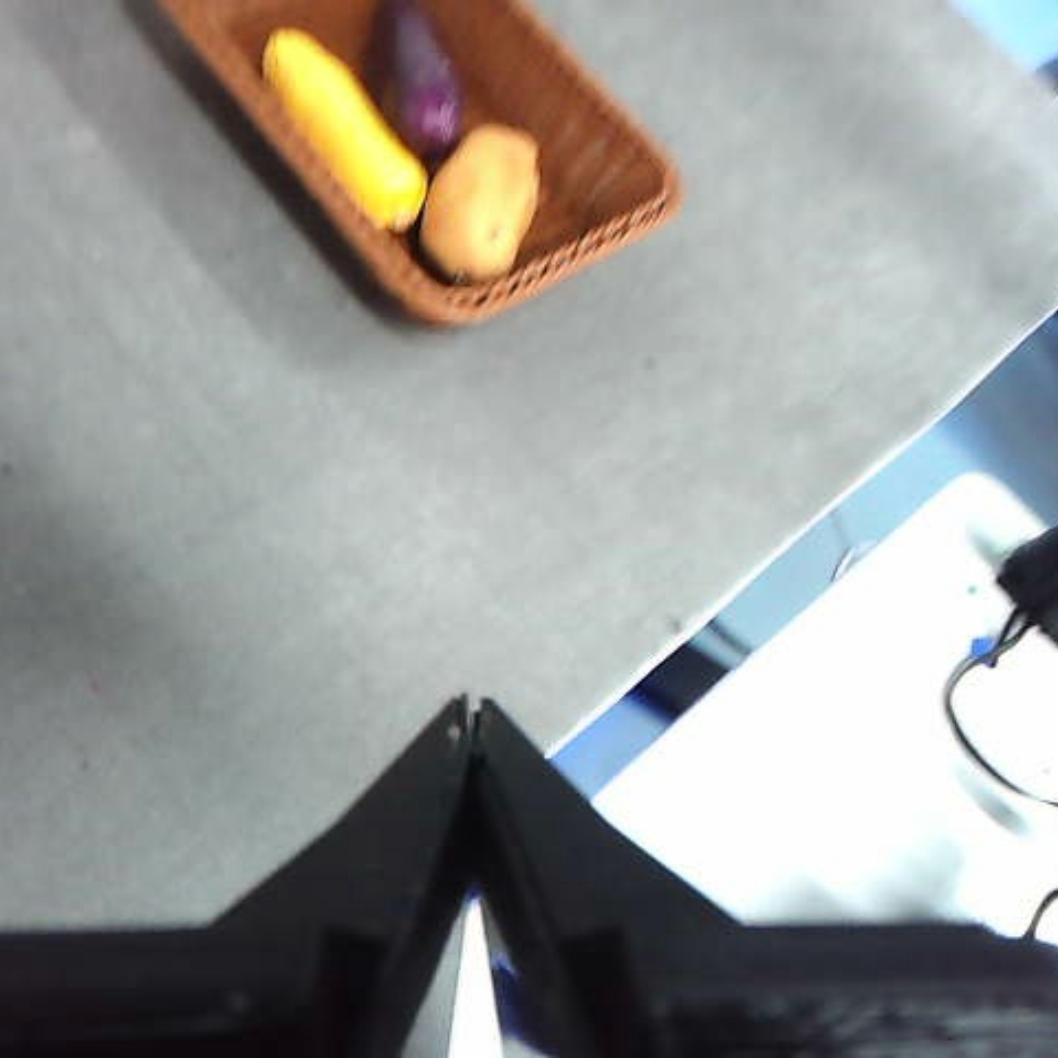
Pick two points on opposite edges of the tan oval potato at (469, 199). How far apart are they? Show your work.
Real size ~ 5.5 cm
Opposite edges: (430, 186), (529, 219)
Size in pixels = sqrt((529 - 430)**2 + (219 - 186)**2) = 104 px
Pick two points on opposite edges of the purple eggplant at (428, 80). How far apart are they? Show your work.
Real size ~ 4.0 cm
Opposite edges: (386, 82), (456, 80)
Size in pixels = sqrt((456 - 386)**2 + (82 - 80)**2) = 70 px
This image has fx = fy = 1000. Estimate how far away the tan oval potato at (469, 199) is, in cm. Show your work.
Distance from the camera = focal length * real size / size in pixels = 1000 * 5.5 / 104 = 52.9 cm
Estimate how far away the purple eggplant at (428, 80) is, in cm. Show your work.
Distance from the camera = focal length * real size / size in pixels = 1000 * 4.0 / 70 = 57.1 cm
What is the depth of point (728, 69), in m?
0.70
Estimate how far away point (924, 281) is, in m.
0.67
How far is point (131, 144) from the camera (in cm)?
54.6
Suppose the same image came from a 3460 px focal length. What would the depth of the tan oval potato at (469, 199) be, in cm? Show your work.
Distance from the camera = focal length * real size / size in pixels = 3460 * 5.5 / 104 = 183.0 cm
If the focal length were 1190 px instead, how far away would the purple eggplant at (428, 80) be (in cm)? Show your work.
Distance from the camera = focal length * real size / size in pixels = 1190 * 4.0 / 70 = 68.0 cm
